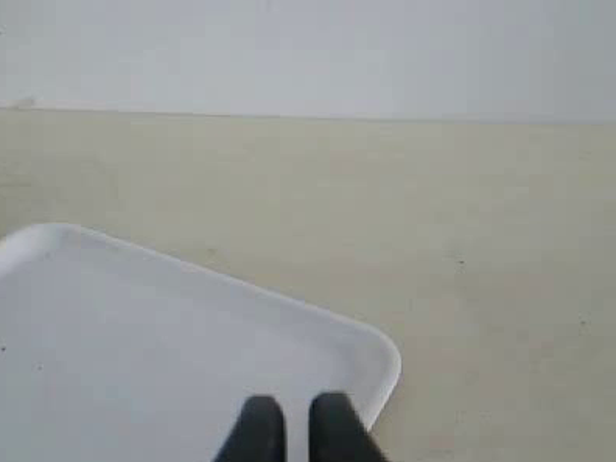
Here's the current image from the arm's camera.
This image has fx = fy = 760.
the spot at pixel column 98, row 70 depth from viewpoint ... 65.2 centimeters
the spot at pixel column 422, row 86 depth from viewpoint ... 65.6 centimeters
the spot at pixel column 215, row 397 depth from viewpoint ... 37.3 centimeters
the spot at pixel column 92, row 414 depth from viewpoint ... 36.0 centimeters
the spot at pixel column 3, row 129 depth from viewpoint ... 63.3 centimeters
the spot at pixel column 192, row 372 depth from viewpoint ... 38.8 centimeters
